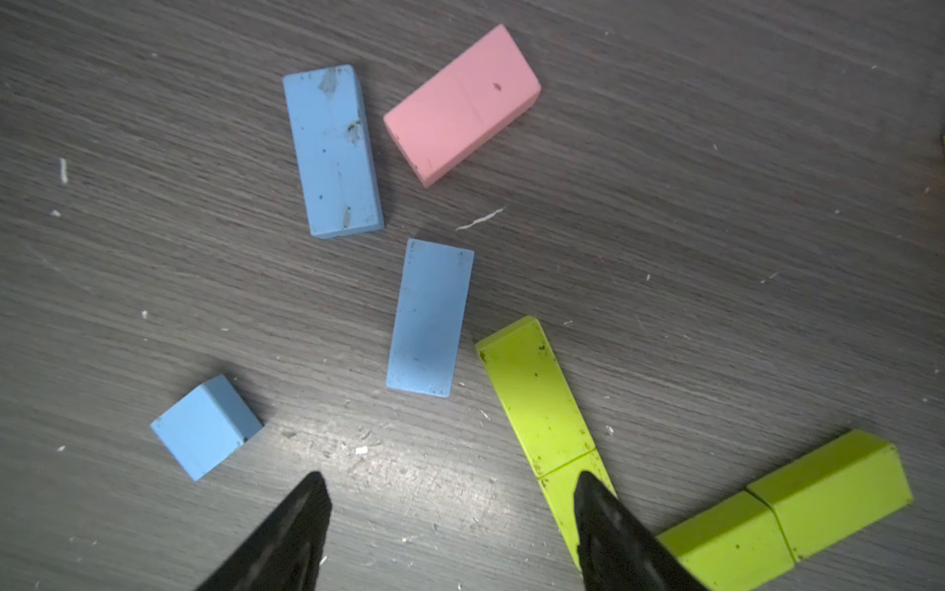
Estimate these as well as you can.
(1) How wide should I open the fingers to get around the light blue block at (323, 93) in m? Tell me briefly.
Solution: The real-world width of the light blue block at (323, 93) is close to 0.029 m.
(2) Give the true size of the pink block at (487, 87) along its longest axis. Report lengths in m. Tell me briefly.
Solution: The longest measurement of the pink block at (487, 87) is around 0.058 m.
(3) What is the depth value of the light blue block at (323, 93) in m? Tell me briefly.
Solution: From the lens, the light blue block at (323, 93) is about 0.131 m away.
